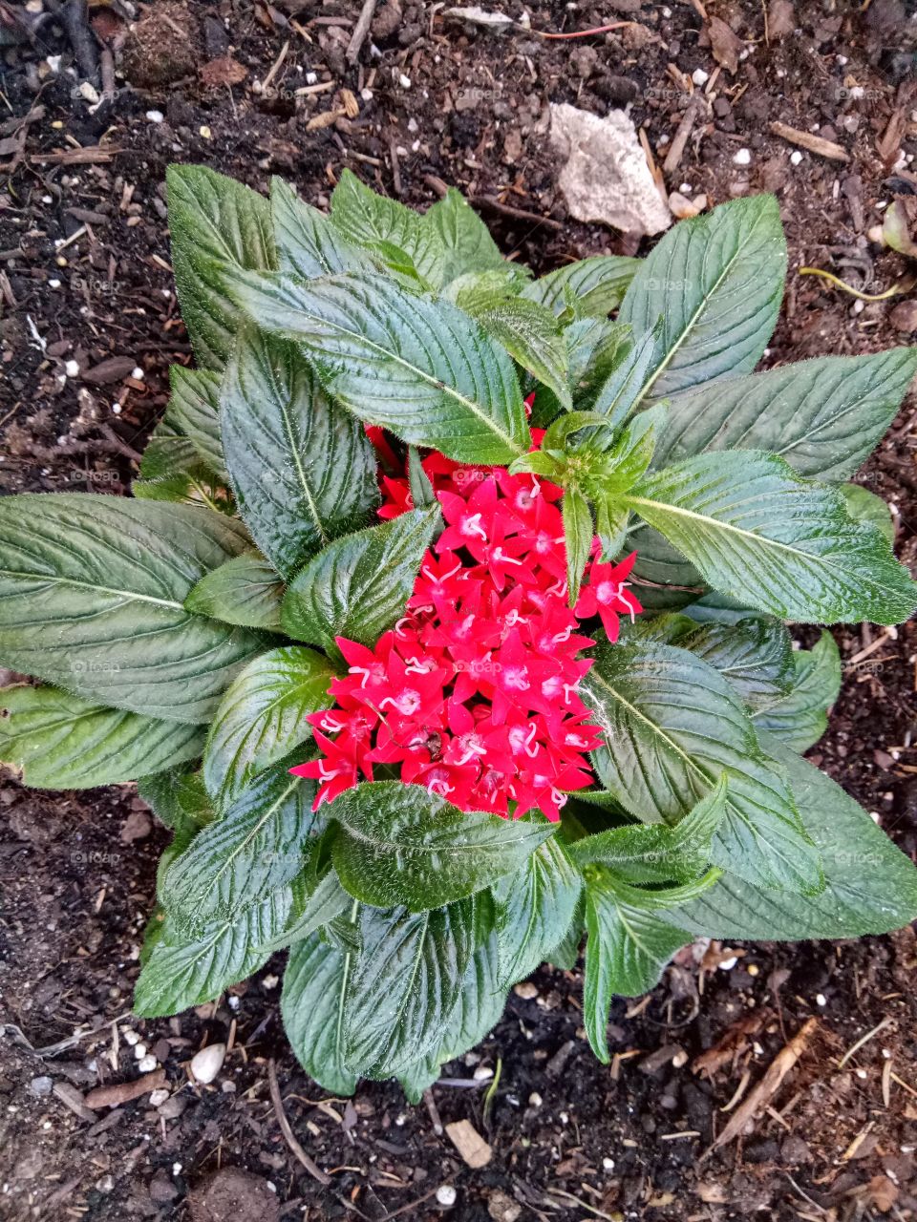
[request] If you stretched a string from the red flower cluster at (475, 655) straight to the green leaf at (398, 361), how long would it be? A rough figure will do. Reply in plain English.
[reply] The actual distance between the red flower cluster at (475, 655) and the green leaf at (398, 361) is close to 7 centimeters.
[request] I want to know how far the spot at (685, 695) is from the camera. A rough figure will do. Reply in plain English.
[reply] The spot at (685, 695) is at a depth of 30 centimeters.
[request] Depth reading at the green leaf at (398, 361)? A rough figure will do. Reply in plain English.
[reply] From the lens, the green leaf at (398, 361) is about 26 centimeters away.
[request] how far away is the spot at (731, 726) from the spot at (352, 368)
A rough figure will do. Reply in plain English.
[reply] In the real scene, the spot at (352, 368) and the spot at (731, 726) are separated by 13 centimeters, point to point.
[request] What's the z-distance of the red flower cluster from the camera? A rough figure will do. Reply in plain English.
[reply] The camera is separated from the red flower cluster by 26 centimeters.
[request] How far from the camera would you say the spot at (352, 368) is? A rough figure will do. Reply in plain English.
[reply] Along the camera's viewing axis, the spot at (352, 368) is 26 centimeters out.
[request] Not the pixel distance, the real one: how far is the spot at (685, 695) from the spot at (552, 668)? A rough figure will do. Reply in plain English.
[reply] The segment joining the spot at (685, 695) and the spot at (552, 668) has a length of 5 centimeters.
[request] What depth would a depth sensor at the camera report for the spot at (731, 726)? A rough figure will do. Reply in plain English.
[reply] The image puts the spot at (731, 726) at a depth of 29 centimeters.
